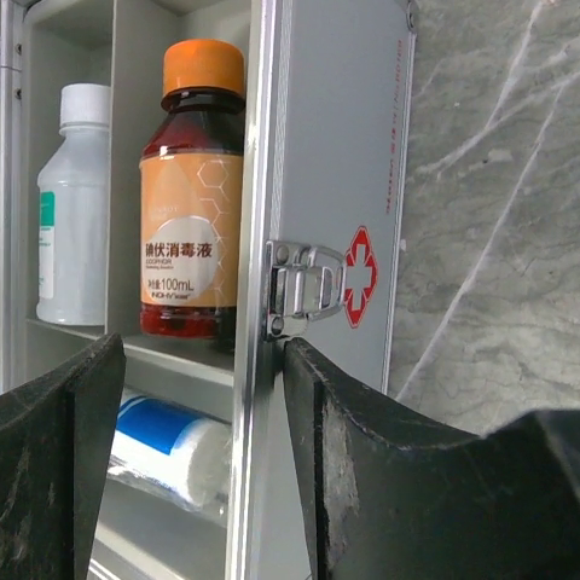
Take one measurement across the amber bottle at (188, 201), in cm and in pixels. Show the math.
True size ≈ 9.7 cm
Endpoints: (183, 337), (196, 41)
Size in pixels = √((196 - 183)² + (337 - 41)²) = 296 px
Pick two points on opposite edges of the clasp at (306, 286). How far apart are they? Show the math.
True size ≈ 2.4 cm
Endpoints: (306, 243), (306, 322)
Size in pixels = 322 - 243 = 79 px
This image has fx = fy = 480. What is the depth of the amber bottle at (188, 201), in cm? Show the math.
Distance = focal length · true size / size in pixels = 480 · 9.7 / 296 = 15.7 cm
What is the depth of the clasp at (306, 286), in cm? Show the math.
Distance = focal length · true size / size in pixels = 480 · 2.4 / 79 = 14.6 cm
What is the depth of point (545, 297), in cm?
19.1
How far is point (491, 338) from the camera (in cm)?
20.5
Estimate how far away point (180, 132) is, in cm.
15.2
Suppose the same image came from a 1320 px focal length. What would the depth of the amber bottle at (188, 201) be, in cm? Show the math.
Distance = focal length · true size / size in pixels = 1320 · 9.7 / 296 = 43.3 cm
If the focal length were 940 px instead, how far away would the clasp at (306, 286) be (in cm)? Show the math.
Distance = focal length · true size / size in pixels = 940 · 2.4 / 79 = 28.6 cm
